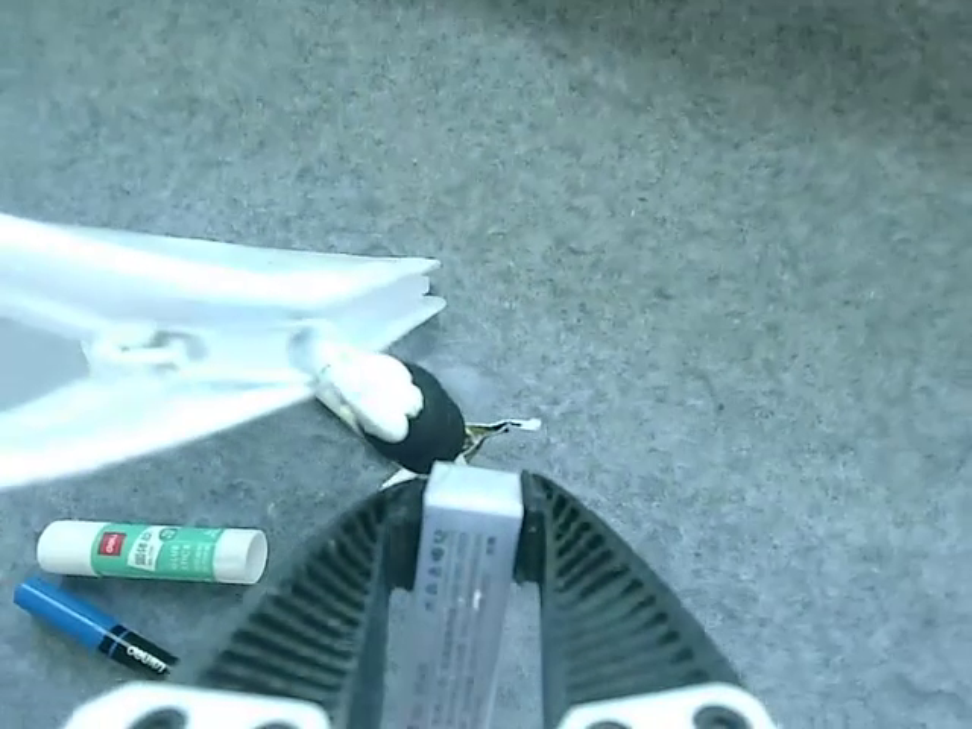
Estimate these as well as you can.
How long is it, the glue stick near (72, 547) (cm)? No need to be exact. about 9cm
I need the width of the glue stick near (72, 547). Report lengths in cm. No need to be exact. about 2cm
Find the distance between the glue stick near (72, 547) and the camera. Report lengths in cm. No need to be exact. about 25cm
